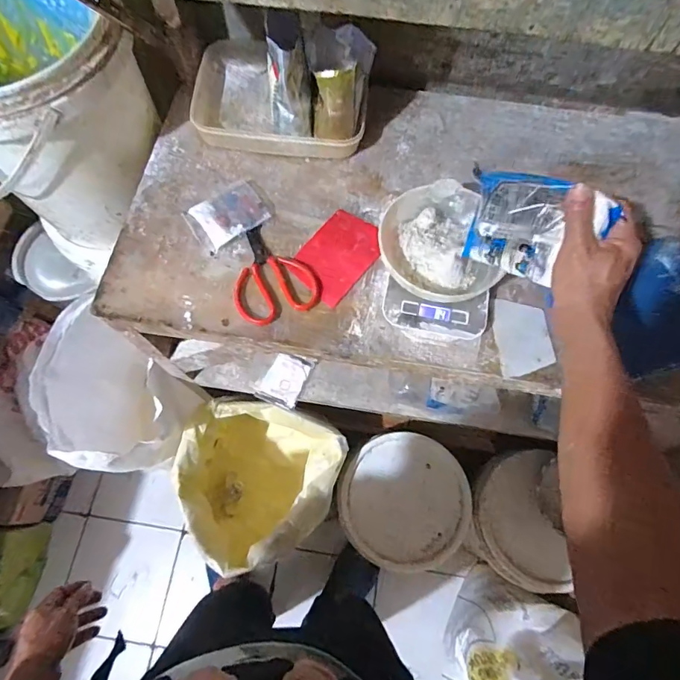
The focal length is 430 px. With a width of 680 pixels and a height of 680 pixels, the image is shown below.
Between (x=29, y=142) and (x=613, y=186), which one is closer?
(x=29, y=142)

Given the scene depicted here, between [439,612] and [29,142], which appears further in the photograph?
[439,612]

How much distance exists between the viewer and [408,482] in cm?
106.2

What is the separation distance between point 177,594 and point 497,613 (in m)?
0.907

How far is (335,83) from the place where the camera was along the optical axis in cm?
57.7

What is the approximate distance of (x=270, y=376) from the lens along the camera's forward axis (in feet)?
3.035

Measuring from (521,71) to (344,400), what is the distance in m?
0.662

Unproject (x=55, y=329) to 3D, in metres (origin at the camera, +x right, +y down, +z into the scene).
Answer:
(-0.572, -0.022, 0.867)

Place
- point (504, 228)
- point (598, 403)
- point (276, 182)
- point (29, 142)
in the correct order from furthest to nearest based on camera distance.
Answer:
point (276, 182)
point (29, 142)
point (504, 228)
point (598, 403)

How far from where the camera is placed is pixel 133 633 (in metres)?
1.247

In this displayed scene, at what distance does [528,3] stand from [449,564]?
1.388 meters

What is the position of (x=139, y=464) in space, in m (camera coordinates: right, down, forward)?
(-0.431, 0.267, 0.929)

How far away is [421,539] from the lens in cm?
101.2

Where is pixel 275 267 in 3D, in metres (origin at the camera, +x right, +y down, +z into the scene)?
(-0.095, -0.107, 0.633)

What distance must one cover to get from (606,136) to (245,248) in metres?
0.625

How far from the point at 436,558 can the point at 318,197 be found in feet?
2.756

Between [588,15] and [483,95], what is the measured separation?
1.340 feet

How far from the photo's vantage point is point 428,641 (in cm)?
123.3

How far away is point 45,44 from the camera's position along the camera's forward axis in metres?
0.715

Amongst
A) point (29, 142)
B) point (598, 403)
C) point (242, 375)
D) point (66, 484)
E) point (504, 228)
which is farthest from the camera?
point (66, 484)

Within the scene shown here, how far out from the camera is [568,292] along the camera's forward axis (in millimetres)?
414

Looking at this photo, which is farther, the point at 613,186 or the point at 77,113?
the point at 613,186

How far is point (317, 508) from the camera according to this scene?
0.951m
